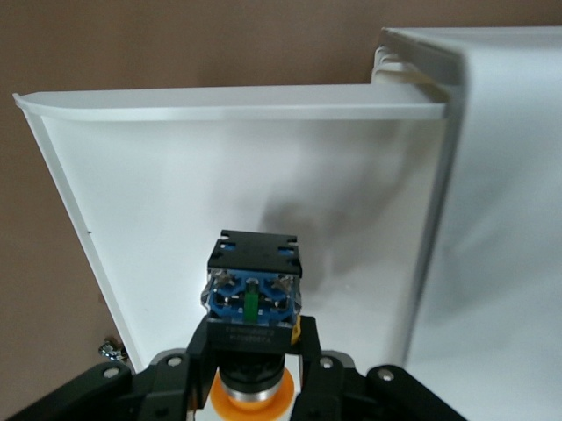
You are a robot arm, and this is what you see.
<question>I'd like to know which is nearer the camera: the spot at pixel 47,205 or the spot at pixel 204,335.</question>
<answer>spot at pixel 204,335</answer>
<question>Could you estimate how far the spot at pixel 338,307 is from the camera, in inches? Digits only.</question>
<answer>9.7</answer>
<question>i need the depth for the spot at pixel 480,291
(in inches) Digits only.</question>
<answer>6.5</answer>
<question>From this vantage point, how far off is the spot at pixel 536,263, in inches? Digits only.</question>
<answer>6.2</answer>
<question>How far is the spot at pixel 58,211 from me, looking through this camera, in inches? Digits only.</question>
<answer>19.7</answer>
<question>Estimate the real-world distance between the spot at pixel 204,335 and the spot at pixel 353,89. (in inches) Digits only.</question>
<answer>5.2</answer>
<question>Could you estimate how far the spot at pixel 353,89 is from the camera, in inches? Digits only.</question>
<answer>6.5</answer>
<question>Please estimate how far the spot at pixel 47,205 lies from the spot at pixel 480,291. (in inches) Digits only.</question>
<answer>21.9</answer>
